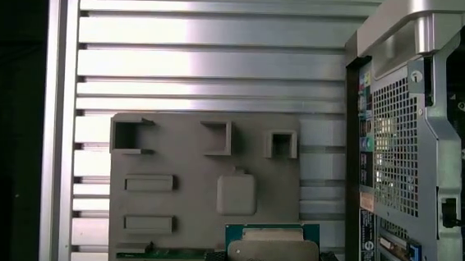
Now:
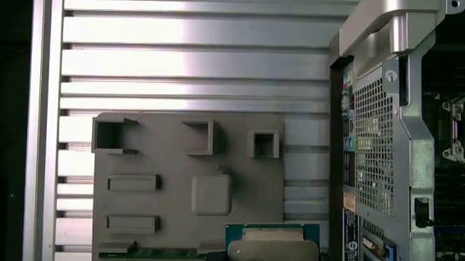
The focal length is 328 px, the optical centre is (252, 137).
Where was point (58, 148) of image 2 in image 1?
[74, 149]
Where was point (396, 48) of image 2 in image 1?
[421, 49]
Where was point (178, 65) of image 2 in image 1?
[191, 65]
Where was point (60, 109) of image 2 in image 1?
[76, 109]
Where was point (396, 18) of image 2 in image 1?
[421, 19]
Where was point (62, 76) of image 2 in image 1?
[77, 76]
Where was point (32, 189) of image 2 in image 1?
[48, 189]
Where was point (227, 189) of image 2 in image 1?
[253, 189]
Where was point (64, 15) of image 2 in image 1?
[80, 15]
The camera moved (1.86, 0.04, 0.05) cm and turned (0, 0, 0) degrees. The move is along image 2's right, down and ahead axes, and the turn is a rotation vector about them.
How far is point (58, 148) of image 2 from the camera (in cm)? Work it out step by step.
In image 1: (74, 149)
Lens distortion: small
With the camera's turn undone = (74, 149) rotated by (0, 0, 0) degrees = (74, 149)
Shift in x = 74 - 58 = 16 px
Pixels from centre = 74 - 252 = -178 px
Depth = (focal length * move right - pixels from centre * move ahead) / shift = (328 * 1.86 - (-178) * 0.05) / 16 = (610.08 - (-8.9)) / 16 = 618.98 / 16 = 38.7 cm
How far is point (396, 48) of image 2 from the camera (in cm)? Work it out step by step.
In image 1: (421, 49)
Lens distortion: small
With the camera's turn undone = (421, 49) rotated by (0, 0, 0) degrees = (421, 49)
Shift in x = 421 - 396 = 25 px
Pixels from centre = 421 - 252 = 169 px
Depth = (focal length * move right - pixels from centre * move ahead) / shift = (328 * 1.86 - 169 * 0.05) / 25 = (610.08 - 8.45) / 25 = 601.63 / 25 = 24.1 cm
